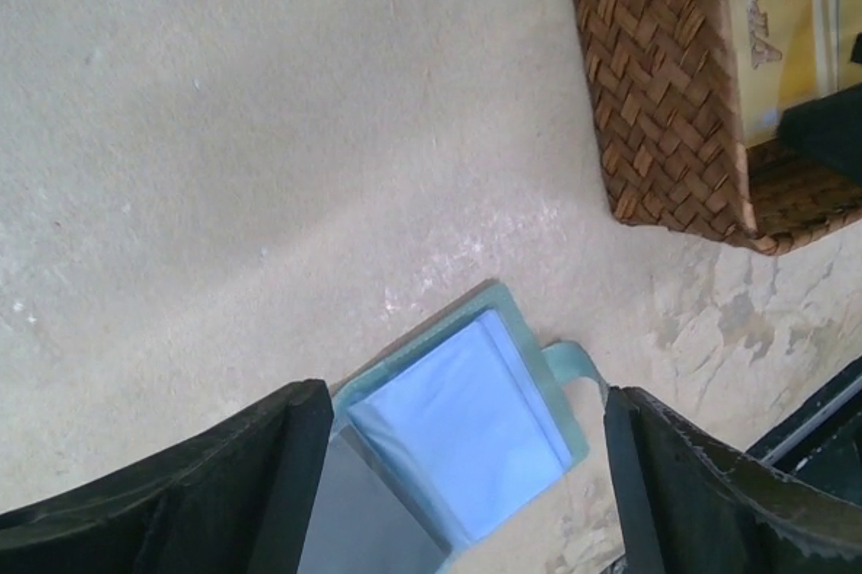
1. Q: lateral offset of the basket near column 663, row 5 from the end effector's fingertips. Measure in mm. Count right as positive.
60
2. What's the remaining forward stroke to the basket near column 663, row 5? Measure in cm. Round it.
12
